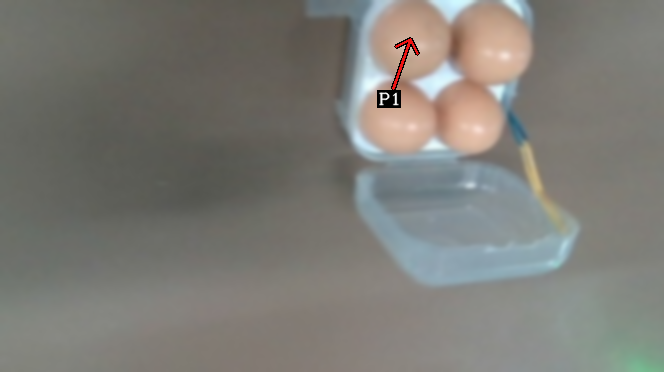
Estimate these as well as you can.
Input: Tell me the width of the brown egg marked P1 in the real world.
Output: 4.2 cm
